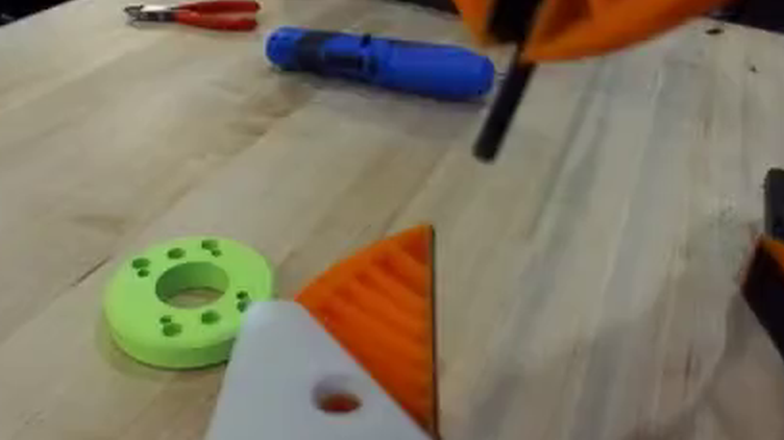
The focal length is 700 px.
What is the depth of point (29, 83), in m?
0.579
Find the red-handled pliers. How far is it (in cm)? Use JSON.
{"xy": [225, 14], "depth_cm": 73.3}
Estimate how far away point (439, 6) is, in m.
0.815
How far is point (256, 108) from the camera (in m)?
0.584
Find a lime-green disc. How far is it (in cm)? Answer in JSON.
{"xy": [177, 335], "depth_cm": 35.5}
